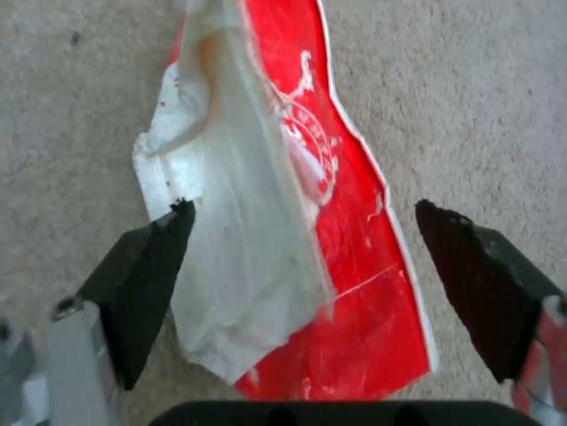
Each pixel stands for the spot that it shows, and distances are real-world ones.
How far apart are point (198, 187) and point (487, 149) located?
7.29 inches

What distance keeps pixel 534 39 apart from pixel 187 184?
27.9cm

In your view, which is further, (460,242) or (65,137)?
(65,137)

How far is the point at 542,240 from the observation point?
0.203 m

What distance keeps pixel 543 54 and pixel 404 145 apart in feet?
0.573

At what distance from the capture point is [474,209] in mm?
178

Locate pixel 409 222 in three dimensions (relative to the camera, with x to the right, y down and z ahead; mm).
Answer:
(68, 4, 156)

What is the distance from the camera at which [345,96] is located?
0.154 m

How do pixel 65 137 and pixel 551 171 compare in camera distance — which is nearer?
pixel 65 137

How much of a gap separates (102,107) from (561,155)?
1.039ft

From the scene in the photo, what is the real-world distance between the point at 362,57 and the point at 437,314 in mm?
112

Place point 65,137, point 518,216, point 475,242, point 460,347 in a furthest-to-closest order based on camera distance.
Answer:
point 518,216 > point 460,347 > point 65,137 > point 475,242

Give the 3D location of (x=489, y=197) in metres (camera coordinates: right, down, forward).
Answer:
(0.133, -0.008, 0.185)

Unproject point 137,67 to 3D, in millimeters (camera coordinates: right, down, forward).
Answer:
(-69, -52, 134)

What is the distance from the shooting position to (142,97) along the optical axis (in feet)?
0.436

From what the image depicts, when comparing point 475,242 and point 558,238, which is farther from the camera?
point 558,238

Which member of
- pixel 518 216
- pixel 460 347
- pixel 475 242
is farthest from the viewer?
pixel 518 216

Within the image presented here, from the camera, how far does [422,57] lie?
0.567ft

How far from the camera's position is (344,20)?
0.152 metres

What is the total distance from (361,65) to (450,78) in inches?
2.81

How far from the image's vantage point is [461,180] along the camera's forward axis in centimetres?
17.6

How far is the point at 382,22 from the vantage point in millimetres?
163

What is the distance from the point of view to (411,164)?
0.160 meters
